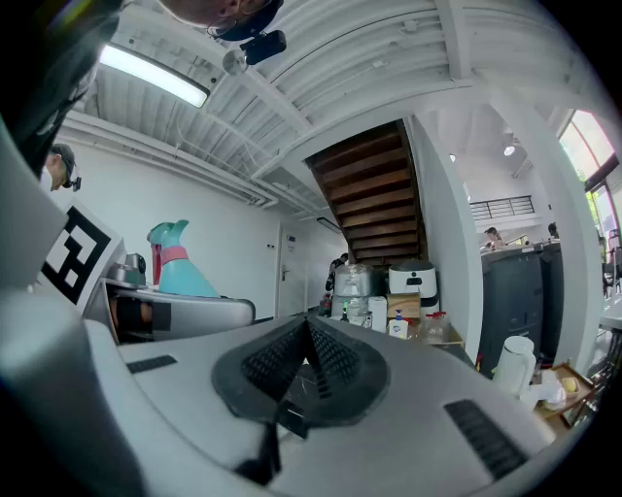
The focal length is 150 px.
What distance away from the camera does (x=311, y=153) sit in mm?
1623

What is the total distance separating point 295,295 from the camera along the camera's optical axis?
325.2 cm

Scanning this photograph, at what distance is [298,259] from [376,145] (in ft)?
9.023

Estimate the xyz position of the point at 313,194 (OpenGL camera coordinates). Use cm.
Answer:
(4.3, 106.5, -294.5)

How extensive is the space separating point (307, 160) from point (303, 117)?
582 millimetres

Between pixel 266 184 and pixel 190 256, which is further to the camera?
pixel 266 184

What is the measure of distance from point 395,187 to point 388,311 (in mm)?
1581

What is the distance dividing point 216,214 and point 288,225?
62.69 inches

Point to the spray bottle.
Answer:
(175, 268)

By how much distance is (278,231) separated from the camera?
309.9 centimetres

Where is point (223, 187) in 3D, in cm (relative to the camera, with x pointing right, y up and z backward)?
(-144.3, 95.1, -209.8)

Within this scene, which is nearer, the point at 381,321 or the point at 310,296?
the point at 381,321

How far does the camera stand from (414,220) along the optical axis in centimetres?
199.8

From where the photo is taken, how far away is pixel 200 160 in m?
1.562

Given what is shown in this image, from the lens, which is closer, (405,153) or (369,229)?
(405,153)

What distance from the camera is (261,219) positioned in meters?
2.796

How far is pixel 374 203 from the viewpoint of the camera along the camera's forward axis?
6.497ft

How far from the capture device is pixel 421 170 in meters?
1.542
